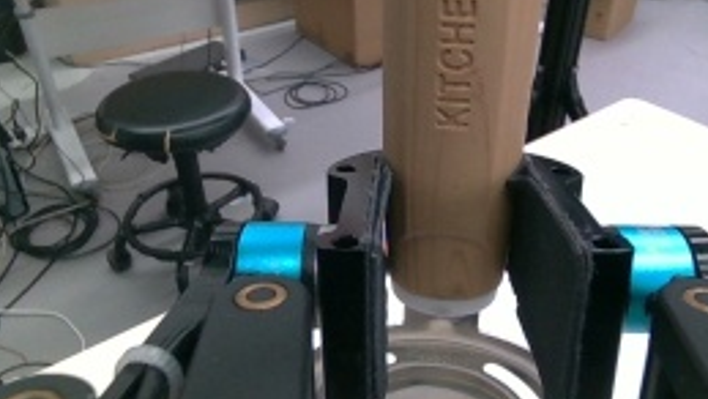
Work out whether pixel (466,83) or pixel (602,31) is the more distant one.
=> pixel (602,31)
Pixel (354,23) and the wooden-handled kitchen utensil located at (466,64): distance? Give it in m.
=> 2.195 m
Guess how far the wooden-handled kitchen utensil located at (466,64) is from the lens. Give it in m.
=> 0.088 m
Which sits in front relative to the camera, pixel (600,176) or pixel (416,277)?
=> pixel (416,277)
